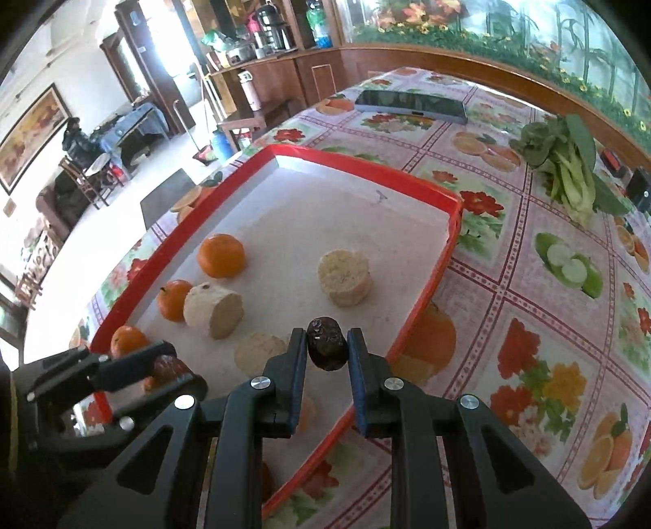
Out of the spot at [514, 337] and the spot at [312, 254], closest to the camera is the spot at [514, 337].
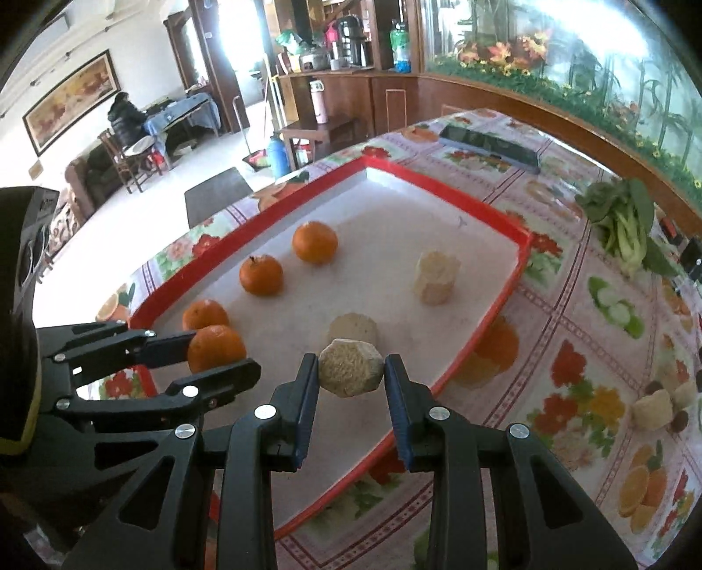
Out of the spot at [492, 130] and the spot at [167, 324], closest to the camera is the spot at [167, 324].
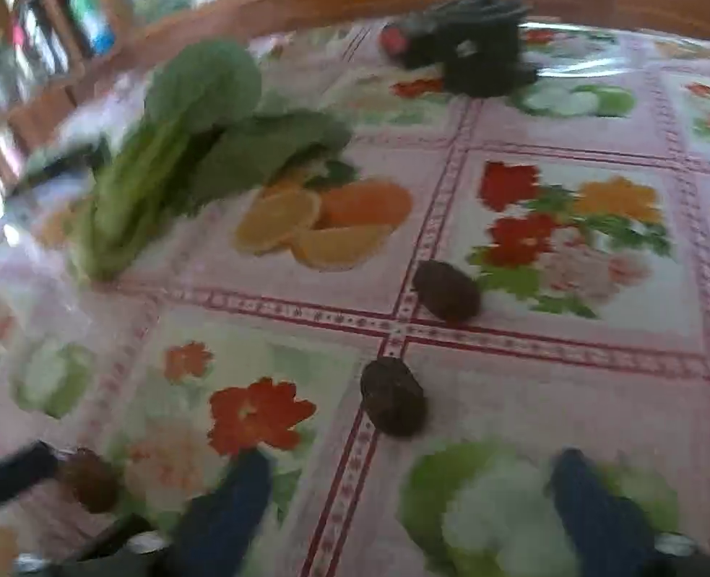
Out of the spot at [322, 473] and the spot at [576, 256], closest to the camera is the spot at [322, 473].
